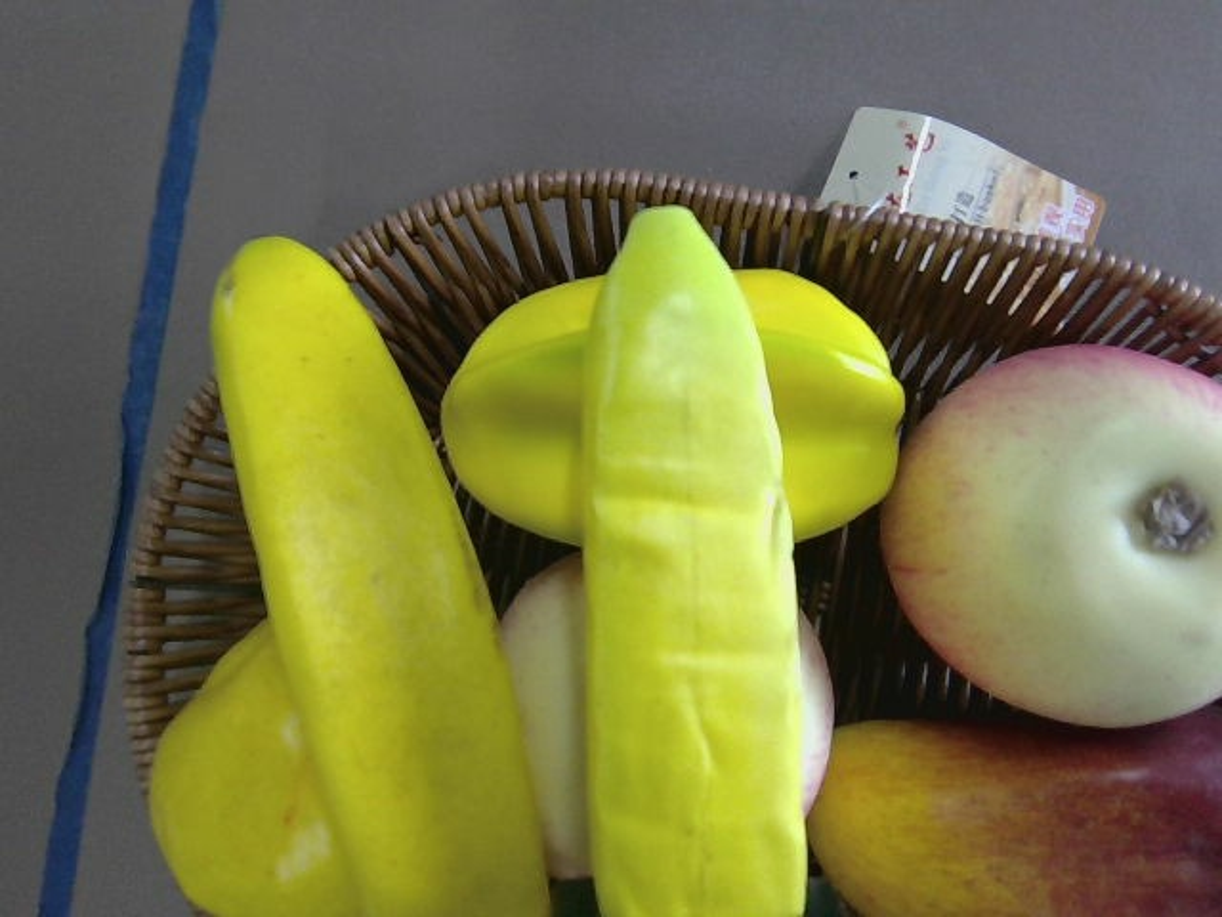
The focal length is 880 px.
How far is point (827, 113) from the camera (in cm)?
24.7
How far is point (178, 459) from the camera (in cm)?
21.6
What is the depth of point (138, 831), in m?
0.264
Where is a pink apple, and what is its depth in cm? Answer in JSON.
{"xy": [1054, 501], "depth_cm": 16.6}
